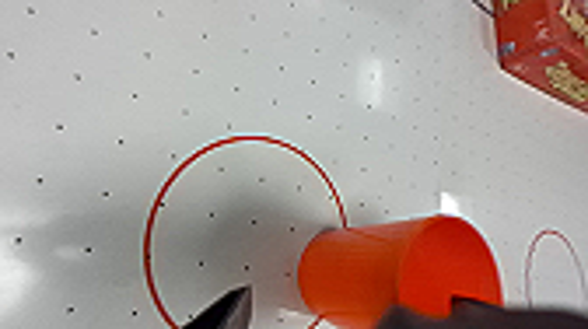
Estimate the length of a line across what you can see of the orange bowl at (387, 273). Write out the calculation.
True size ≈ 9.9 cm
Opposite edges: (299, 286), (493, 258)
Size in the image = √((493 − 299)² + (286 − 258)²) = 196 px
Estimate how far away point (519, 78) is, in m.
0.363
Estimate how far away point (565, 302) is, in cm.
33.6
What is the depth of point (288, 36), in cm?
21.6
